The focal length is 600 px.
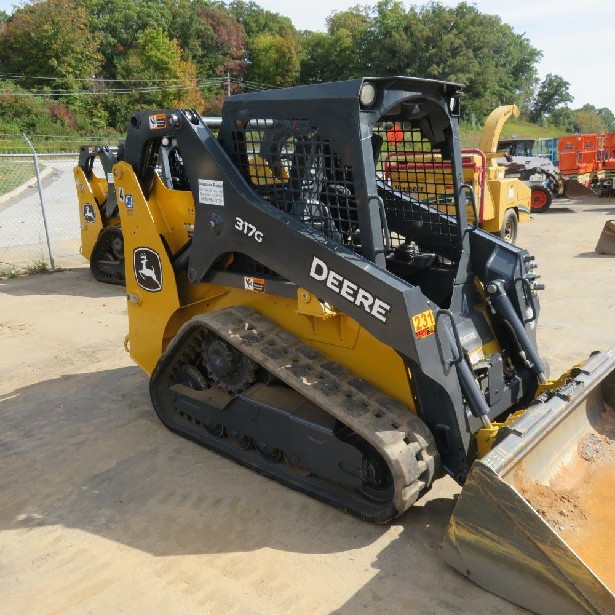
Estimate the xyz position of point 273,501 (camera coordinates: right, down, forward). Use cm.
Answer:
(-19, 113, 350)

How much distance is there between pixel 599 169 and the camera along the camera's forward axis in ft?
71.4

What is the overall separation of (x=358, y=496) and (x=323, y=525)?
0.25 meters

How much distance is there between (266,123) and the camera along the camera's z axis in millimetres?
3488

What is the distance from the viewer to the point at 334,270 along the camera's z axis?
3102mm

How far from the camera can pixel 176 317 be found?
4.26 meters

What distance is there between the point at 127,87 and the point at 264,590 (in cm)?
4292

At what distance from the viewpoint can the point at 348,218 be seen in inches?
131

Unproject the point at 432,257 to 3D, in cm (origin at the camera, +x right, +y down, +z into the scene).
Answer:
(81, -32, 393)

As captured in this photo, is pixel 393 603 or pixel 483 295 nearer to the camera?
pixel 393 603

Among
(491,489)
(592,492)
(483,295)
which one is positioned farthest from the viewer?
(483,295)

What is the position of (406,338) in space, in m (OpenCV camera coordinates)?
(0.48, 0.15, 2.89)

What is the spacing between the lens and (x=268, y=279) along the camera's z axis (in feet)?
12.0

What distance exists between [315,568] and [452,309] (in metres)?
1.75

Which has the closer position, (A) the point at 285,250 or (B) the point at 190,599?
(B) the point at 190,599

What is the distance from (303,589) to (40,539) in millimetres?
1499

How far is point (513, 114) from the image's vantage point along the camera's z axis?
12898mm

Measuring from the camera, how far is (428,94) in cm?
339

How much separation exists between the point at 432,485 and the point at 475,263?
4.78 feet

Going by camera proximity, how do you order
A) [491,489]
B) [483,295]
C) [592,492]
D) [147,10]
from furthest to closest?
[147,10] > [483,295] > [592,492] > [491,489]

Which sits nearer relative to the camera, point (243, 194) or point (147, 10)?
point (243, 194)

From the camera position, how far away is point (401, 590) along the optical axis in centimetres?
280

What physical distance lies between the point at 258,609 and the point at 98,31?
168 ft
